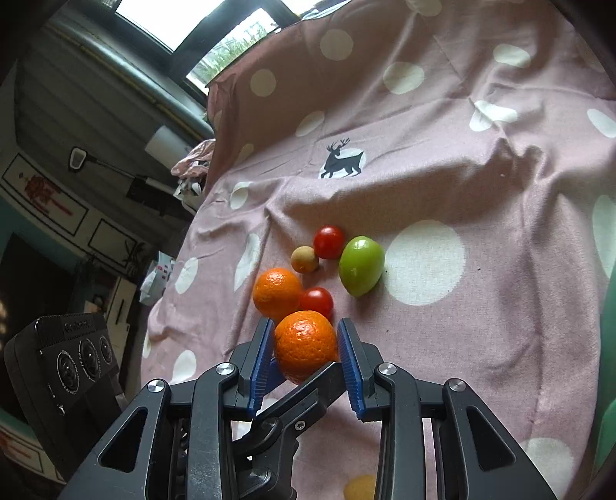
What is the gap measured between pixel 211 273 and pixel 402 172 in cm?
29.7

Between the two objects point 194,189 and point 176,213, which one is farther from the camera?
point 176,213

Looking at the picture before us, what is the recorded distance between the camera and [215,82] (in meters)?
0.423

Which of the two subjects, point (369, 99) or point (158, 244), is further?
point (158, 244)

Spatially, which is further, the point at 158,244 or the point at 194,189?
the point at 158,244

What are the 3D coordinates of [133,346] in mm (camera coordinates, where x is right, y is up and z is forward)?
(-1477, -702, 1525)

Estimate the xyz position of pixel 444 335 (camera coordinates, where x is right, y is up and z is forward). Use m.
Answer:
(0.091, -0.048, 0.134)

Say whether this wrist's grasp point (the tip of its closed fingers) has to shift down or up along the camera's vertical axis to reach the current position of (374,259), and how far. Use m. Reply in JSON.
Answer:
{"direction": "up", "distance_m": 0.040}

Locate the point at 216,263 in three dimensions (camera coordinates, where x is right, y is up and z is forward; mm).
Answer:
(-140, 1, 350)

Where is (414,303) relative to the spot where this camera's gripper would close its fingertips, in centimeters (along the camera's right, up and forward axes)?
(7.7, 0.8, 2.9)

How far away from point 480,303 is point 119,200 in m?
2.348

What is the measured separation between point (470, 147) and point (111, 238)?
2587 mm

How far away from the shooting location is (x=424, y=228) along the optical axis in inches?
6.98

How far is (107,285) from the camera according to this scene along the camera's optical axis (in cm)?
157.8

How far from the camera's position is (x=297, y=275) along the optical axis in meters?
0.240

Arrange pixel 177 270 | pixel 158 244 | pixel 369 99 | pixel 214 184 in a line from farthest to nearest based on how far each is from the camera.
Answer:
1. pixel 158 244
2. pixel 214 184
3. pixel 177 270
4. pixel 369 99

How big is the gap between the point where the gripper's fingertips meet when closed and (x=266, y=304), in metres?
0.080

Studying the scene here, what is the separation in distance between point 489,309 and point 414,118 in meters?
0.244

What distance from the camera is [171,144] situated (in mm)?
881

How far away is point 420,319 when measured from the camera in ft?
0.492

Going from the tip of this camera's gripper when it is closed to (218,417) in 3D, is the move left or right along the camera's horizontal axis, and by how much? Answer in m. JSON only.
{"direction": "left", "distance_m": 0.027}

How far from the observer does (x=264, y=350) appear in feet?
0.310

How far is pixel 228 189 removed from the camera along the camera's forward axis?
1.511 ft

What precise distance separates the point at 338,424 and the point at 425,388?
0.101 metres

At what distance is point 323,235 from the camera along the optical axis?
21.2 centimetres

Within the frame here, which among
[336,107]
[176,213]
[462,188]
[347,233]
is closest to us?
[462,188]

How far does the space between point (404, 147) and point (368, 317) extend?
19.3 cm
